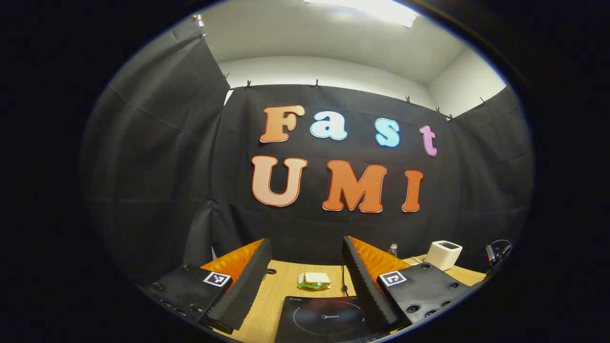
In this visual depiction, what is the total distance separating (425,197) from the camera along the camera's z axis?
72.1cm

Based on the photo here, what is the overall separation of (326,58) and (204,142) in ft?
5.91

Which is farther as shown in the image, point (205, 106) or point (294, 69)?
point (294, 69)

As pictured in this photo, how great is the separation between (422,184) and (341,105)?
75.0 centimetres

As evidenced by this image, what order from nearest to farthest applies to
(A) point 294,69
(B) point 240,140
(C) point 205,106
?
(C) point 205,106 → (B) point 240,140 → (A) point 294,69

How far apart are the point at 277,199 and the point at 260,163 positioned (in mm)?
240

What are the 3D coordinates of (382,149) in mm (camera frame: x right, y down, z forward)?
(440, -147, 767)

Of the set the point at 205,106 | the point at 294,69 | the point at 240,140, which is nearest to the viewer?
the point at 205,106

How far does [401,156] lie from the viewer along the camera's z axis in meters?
0.76

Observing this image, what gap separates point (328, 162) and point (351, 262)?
0.71 meters

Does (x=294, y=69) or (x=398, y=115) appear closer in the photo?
(x=398, y=115)

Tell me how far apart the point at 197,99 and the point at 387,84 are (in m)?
1.96

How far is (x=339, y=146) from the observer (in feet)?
2.60

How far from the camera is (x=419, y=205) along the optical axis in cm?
72.3

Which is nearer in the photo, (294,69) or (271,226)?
(271,226)

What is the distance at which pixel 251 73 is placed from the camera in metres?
1.32

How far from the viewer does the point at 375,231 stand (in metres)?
0.74

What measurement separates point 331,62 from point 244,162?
1.73 meters

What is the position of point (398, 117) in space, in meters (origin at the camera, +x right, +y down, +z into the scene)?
(0.596, -0.398, 0.779)

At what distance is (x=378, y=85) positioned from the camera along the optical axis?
136.2 centimetres

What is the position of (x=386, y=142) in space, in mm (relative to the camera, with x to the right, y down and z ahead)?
(470, -197, 766)

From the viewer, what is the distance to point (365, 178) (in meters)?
0.76

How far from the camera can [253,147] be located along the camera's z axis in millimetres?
838
